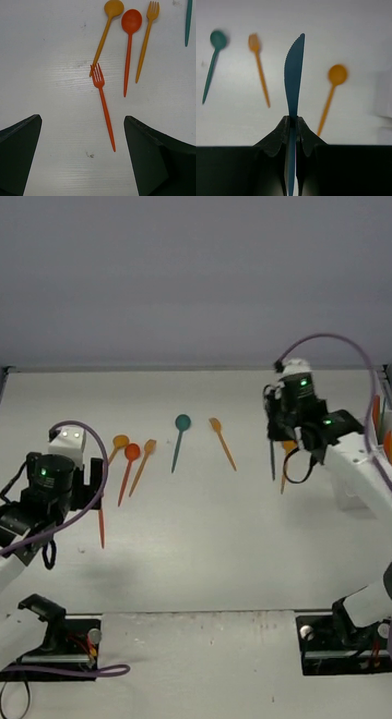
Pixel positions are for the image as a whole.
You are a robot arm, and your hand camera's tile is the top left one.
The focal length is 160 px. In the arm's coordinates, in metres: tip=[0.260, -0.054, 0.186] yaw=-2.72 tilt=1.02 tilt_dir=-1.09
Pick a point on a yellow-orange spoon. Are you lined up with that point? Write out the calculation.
Yellow-orange spoon: pixel (103, 37)
Where the gripper would land, going straight down: (93, 121)
Error right in the image ≈ 0.021 m
Error up in the image ≈ 0.172 m
Image right, in the arm's axes = (cos(yaw), sin(yaw)) = (cos(-2.72), sin(-2.72)) = (-0.912, -0.409)
Image up, in the arm's axes = (-sin(yaw), cos(yaw)) = (0.409, -0.912)
Move = error right · image right + error up · image up = 0.021 · (-0.912, -0.409) + 0.172 · (0.409, -0.912) = (0.051, -0.165) m
Target = tip + move = (0.260, -0.054) + (0.051, -0.165) = (0.311, -0.219) m
Length of the move = √(0.051² + (-0.165)²) = 0.173 m
Lined up (within 0.02 m)? 0.173 ≥ 0.02, so no
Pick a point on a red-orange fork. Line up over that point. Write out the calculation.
Red-orange fork: pixel (105, 108)
Where the gripper would land, going straight down: (93, 121)
Error right in the image ≈ 0.023 m
Error up in the image ≈ 0.026 m
Image right, in the arm's axes = (cos(yaw), sin(yaw)) = (cos(-2.72), sin(-2.72)) = (-0.912, -0.409)
Image up, in the arm's axes = (-sin(yaw), cos(yaw)) = (0.409, -0.912)
Move = error right · image right + error up · image up = 0.023 · (-0.912, -0.409) + 0.026 · (0.409, -0.912) = (-0.010, -0.033) m
Target = tip + move = (0.260, -0.054) + (-0.010, -0.033) = (0.250, -0.087) m
Length of the move = √((-0.010)² + (-0.033)²) = 0.034 m
Lined up before moving (within 0.02 m)? 0.034 ≥ 0.02, so no
